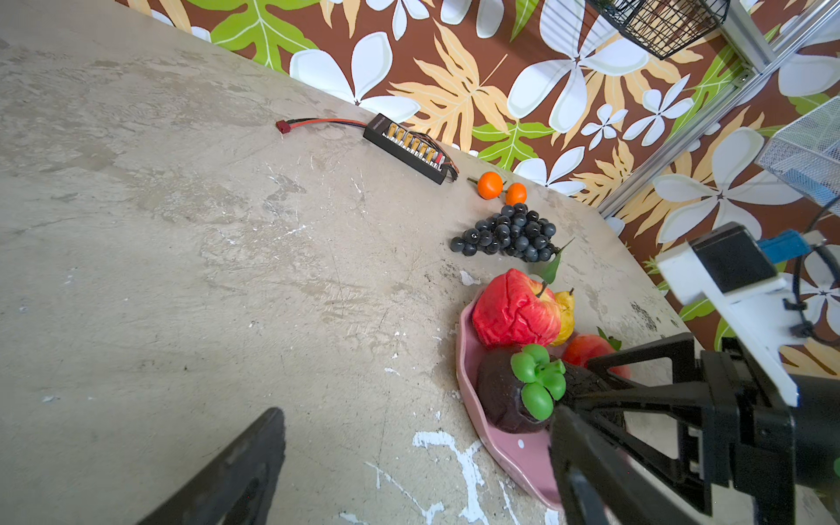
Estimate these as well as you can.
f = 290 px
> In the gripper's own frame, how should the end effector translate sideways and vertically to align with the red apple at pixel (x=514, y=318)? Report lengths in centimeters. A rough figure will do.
Right 8 centimeters, down 7 centimeters
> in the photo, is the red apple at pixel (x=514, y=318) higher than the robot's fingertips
Yes
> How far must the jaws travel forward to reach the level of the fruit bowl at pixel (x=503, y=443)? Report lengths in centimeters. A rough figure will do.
Approx. 8 centimeters
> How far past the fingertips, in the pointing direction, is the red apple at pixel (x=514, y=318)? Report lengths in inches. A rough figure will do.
Approx. 5 inches
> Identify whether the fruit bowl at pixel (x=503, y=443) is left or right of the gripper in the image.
Right
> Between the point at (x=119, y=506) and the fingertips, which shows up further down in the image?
The point at (x=119, y=506)
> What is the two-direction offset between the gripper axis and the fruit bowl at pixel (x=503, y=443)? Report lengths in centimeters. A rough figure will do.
Right 7 centimeters, down 14 centimeters
